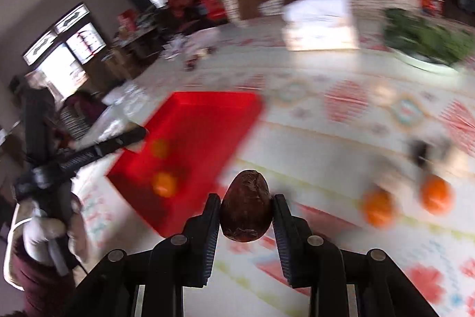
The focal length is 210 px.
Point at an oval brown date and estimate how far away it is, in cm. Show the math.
Location: (246, 208)
Opposite edges: (220, 208), (271, 203)
Apparent size = sqrt((271 - 220)^2 + (208 - 203)^2) = 51 px
Real size: about 2.8 cm
Distance from the camera = focal length * real size / apparent size = 210 * 2.8 / 51 = 11.5 cm
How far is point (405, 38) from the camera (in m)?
0.247
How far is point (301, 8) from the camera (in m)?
0.359
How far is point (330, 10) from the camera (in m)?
0.334
